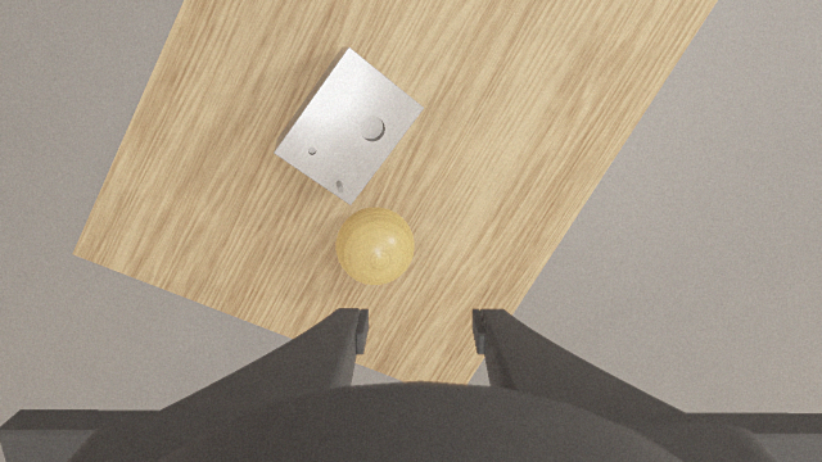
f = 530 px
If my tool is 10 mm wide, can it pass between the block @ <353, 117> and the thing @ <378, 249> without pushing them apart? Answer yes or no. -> Yes
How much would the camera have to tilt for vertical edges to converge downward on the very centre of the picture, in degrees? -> Approximately 22 deg
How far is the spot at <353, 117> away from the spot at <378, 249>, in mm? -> Approximately 105 mm
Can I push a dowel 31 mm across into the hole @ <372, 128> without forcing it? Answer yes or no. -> No
